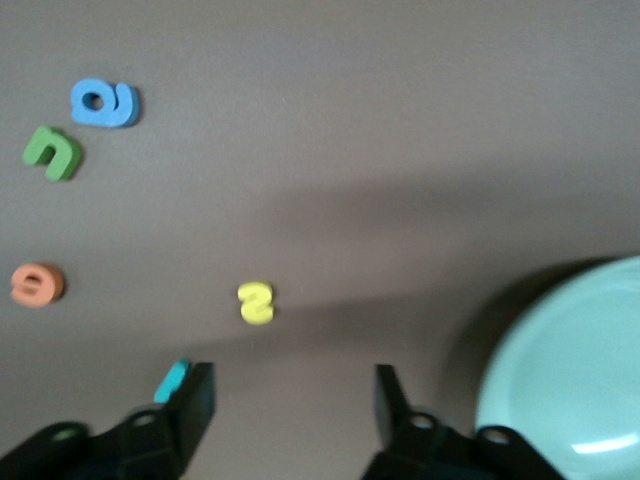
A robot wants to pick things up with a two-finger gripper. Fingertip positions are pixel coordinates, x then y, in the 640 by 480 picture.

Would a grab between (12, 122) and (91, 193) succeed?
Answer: Yes

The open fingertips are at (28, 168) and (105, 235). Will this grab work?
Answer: No

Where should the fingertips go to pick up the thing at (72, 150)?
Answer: [[21, 128], [92, 178]]

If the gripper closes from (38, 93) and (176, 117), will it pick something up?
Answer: Yes

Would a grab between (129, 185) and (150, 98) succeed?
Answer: No

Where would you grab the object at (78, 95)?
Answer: [[105, 145], [110, 62]]

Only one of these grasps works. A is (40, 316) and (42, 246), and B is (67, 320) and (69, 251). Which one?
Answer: A

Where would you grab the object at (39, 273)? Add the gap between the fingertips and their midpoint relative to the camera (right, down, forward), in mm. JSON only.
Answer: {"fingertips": [[3, 279], [80, 285]], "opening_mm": 47, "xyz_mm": [-172, 25, 236]}

